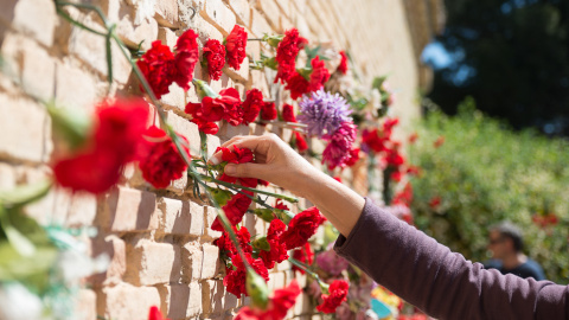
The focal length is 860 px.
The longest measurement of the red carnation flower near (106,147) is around 90 mm.
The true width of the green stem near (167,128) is 5 mm.
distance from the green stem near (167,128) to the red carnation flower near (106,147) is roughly 204 mm
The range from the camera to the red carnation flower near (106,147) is 671 mm.
